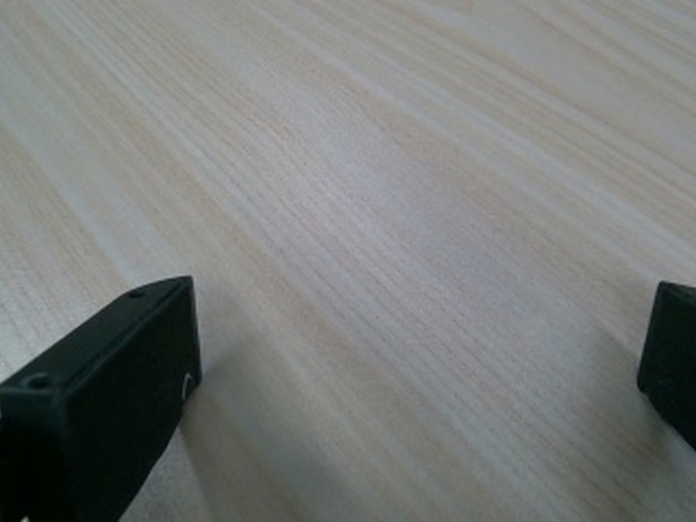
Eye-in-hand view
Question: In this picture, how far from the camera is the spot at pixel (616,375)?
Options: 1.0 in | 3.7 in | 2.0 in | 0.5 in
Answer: 3.7 in

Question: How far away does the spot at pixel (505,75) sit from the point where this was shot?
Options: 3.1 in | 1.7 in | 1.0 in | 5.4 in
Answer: 5.4 in

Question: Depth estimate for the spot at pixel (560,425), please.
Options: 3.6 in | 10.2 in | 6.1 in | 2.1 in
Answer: 3.6 in

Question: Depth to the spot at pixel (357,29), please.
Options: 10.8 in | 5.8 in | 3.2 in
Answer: 5.8 in

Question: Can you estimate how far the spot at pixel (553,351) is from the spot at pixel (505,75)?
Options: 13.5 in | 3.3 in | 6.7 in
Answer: 3.3 in

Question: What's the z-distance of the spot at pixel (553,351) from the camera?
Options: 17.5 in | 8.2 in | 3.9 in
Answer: 3.9 in

